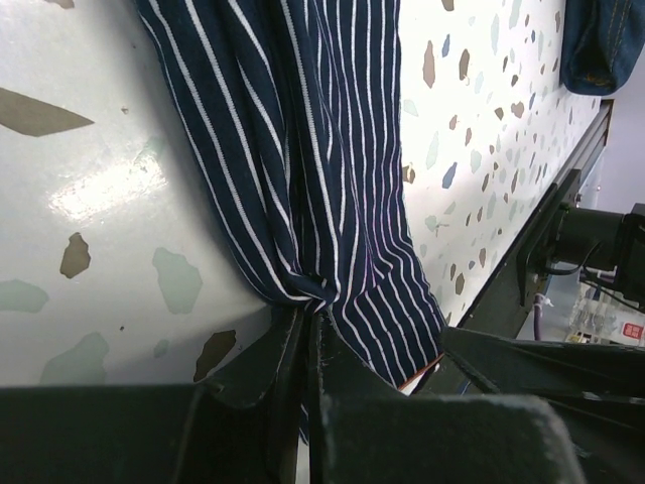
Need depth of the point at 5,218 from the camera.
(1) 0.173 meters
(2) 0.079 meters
2
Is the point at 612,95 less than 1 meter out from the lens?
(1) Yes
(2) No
1
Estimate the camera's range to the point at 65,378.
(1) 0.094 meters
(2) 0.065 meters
1
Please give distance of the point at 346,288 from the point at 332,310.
0.009 meters
